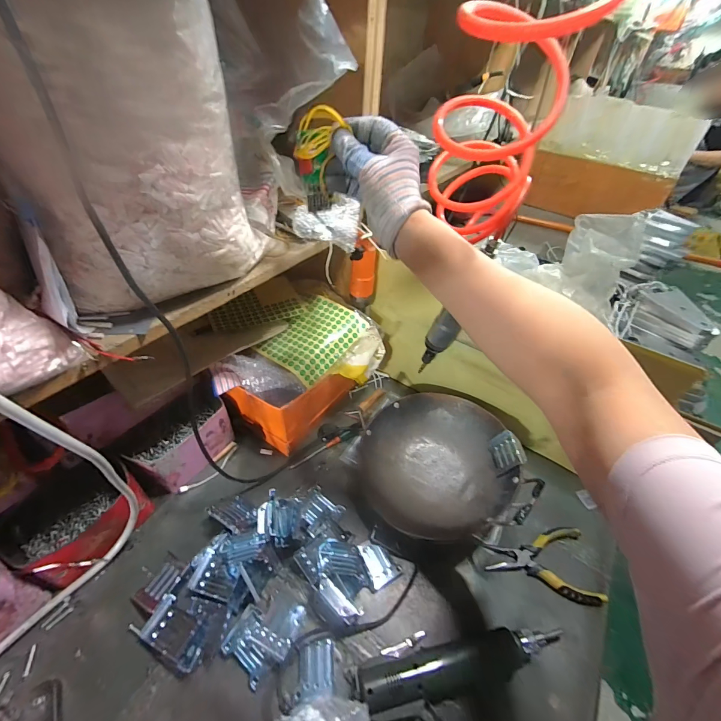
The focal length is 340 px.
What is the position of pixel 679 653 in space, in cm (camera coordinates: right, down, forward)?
(16.6, 15.3, 17.5)

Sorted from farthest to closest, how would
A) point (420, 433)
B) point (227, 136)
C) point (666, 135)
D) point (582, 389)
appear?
point (666, 135), point (420, 433), point (227, 136), point (582, 389)

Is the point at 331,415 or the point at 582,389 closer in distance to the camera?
the point at 582,389

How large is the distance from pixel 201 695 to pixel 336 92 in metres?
0.716

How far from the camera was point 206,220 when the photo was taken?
0.300 m

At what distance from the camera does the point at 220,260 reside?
1.103 ft

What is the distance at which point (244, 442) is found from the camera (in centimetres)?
58.2

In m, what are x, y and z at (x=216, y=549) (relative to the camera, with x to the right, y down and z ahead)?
(-0.191, 0.251, 0.446)

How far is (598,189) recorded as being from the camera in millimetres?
1324

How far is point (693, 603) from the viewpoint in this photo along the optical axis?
0.544 feet

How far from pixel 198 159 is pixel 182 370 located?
0.323 meters

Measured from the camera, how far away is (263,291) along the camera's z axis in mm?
609

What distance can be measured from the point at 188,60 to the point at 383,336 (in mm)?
481

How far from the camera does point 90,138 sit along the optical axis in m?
0.222

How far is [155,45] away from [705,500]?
0.415 metres

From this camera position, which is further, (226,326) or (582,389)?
(226,326)

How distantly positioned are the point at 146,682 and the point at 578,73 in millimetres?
2532

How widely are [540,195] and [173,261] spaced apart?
5.650 feet

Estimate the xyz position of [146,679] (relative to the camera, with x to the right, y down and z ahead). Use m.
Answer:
(-0.238, 0.355, 0.373)

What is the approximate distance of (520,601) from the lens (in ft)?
1.472

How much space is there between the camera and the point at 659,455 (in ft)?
0.656

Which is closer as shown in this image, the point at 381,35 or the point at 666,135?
the point at 381,35

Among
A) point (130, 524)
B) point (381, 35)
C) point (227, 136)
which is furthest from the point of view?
point (130, 524)
